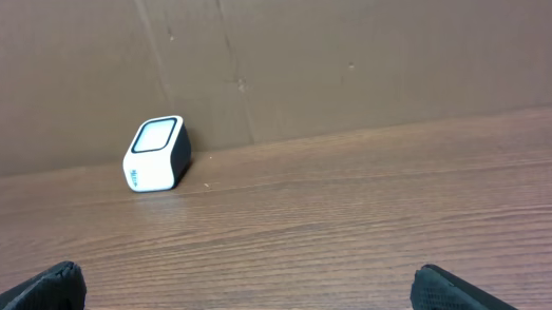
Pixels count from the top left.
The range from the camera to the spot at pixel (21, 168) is 79.9 cm.
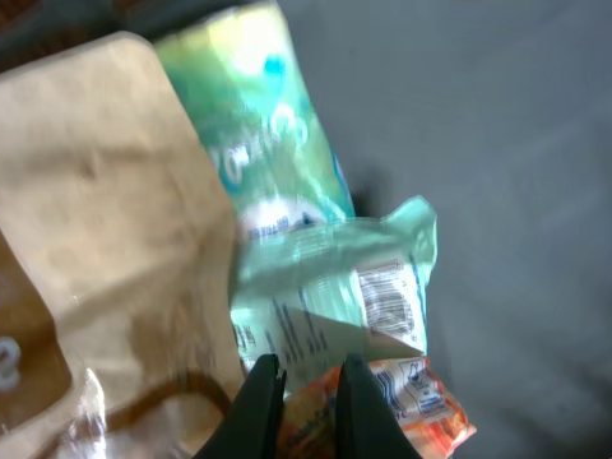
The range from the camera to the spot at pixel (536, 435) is 19.9 cm.
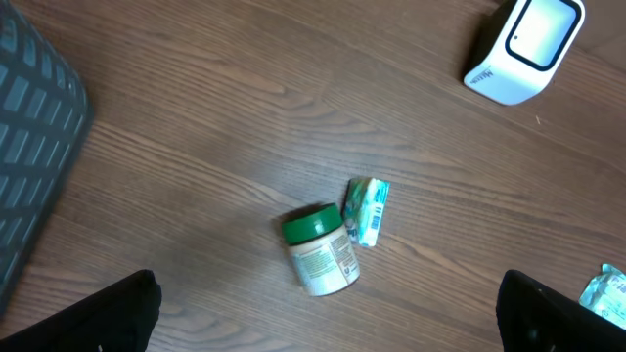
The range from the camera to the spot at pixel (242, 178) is 37.8 cm.
